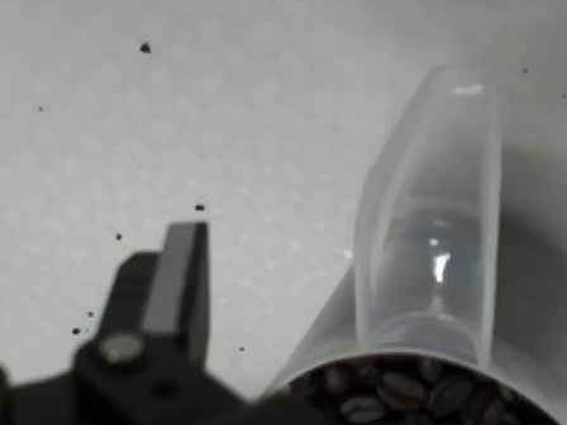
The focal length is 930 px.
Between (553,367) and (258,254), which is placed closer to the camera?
(553,367)

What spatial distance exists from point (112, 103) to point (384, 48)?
0.286 feet

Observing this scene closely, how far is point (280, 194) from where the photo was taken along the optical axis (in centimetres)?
28.1

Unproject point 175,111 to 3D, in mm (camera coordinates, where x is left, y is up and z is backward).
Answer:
(33, 31, -278)

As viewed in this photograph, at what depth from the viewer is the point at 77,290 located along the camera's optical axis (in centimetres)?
32.3

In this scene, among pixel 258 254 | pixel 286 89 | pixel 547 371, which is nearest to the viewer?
pixel 547 371

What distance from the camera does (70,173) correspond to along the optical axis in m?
0.301

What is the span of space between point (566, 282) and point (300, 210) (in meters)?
0.080

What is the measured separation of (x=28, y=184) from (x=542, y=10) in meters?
0.173

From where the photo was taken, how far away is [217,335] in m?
0.314

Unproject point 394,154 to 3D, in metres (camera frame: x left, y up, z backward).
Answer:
(-0.030, 0.016, -0.254)

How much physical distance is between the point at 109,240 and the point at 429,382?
13.9 centimetres

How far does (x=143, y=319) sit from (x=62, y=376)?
0.045 ft

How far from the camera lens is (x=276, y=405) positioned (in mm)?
101

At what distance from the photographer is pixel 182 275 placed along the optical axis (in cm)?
13.9

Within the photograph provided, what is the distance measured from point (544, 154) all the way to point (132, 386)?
0.169 meters

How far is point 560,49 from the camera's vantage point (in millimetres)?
238

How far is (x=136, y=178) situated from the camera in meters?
0.294

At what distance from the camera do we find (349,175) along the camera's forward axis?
27.1 cm

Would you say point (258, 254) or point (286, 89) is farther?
point (258, 254)

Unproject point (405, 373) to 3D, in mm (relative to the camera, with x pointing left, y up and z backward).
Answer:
(-27, -36, -208)

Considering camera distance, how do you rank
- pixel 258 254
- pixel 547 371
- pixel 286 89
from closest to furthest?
pixel 547 371 < pixel 286 89 < pixel 258 254
